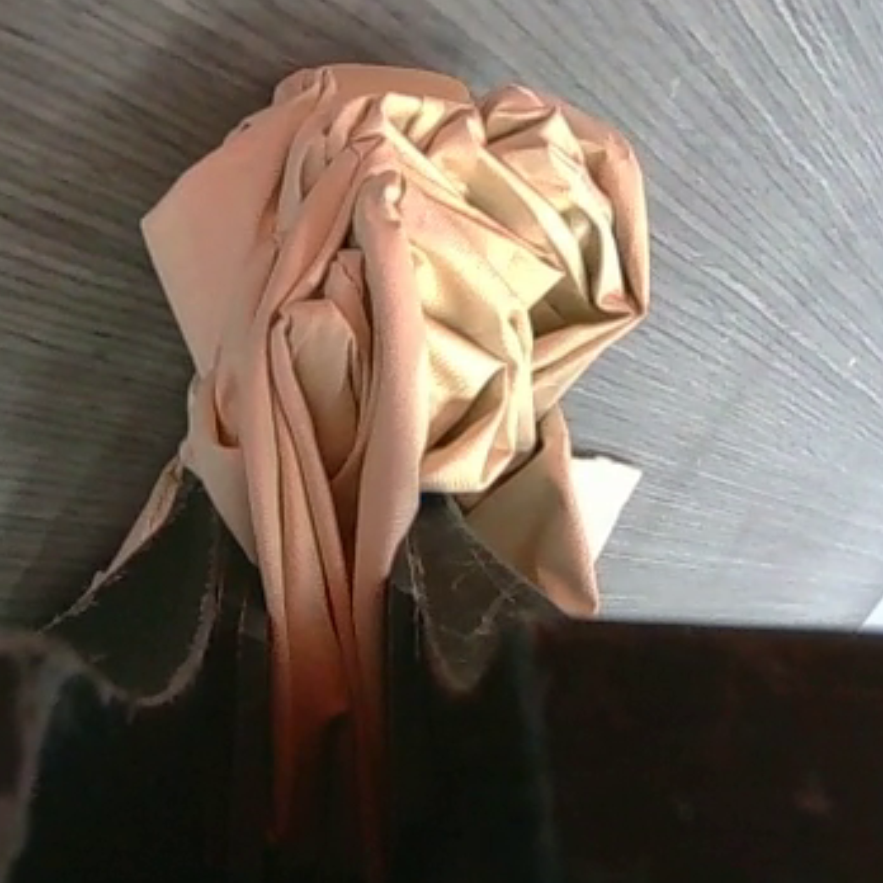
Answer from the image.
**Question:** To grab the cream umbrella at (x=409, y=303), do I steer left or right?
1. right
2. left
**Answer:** 1. right

